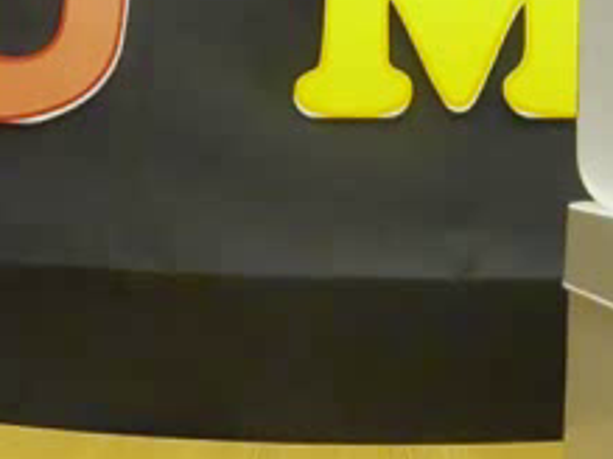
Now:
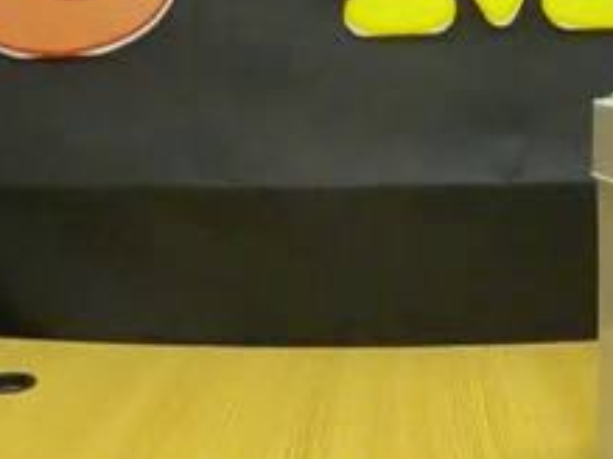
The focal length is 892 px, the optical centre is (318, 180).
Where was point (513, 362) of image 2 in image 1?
out of view
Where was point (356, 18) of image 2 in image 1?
[307, 97]
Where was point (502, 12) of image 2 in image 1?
[461, 97]
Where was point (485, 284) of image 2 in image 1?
[435, 386]
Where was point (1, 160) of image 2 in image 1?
out of view
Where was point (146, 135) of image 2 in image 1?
[78, 210]
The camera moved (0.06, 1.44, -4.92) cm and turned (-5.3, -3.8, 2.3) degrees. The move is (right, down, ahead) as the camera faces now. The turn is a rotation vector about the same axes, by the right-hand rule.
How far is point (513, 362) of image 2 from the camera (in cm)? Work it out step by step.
Match in image 1: out of view, so can't triangulate
Depth by eye ≈ 73.7 cm
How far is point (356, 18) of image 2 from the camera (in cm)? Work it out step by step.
Match in image 1: (307, 97)
Lens distortion: too large to triangulate
Depth by eye ≈ 80.9 cm
